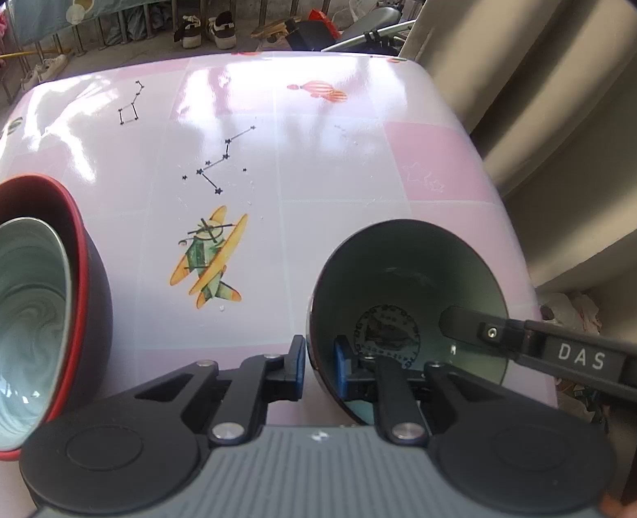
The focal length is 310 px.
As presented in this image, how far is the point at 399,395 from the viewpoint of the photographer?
7.3 centimetres

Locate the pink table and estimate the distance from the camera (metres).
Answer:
(316,155), 0.232 metres

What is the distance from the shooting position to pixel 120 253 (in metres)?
0.174

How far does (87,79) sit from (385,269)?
400 mm

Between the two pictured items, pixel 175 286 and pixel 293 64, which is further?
pixel 293 64

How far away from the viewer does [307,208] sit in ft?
0.691

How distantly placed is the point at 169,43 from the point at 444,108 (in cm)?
144.9

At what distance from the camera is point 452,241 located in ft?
0.528

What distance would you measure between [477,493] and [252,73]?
34.4 cm

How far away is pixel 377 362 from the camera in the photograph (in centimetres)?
9.7

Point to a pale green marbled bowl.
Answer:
(21,319)

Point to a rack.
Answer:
(203, 4)

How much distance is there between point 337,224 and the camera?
8.23 inches

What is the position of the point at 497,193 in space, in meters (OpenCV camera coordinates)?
(0.174, -0.065, 0.256)

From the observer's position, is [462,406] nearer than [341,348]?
Yes

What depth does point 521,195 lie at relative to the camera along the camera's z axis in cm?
57.9

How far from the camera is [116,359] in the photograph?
0.484 ft

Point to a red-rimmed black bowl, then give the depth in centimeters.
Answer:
(87, 286), 9.4 centimeters

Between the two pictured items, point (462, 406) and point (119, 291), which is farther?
point (119, 291)

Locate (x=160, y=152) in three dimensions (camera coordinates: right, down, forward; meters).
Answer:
(-0.127, -0.087, 0.212)

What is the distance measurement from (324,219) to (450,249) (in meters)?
0.087
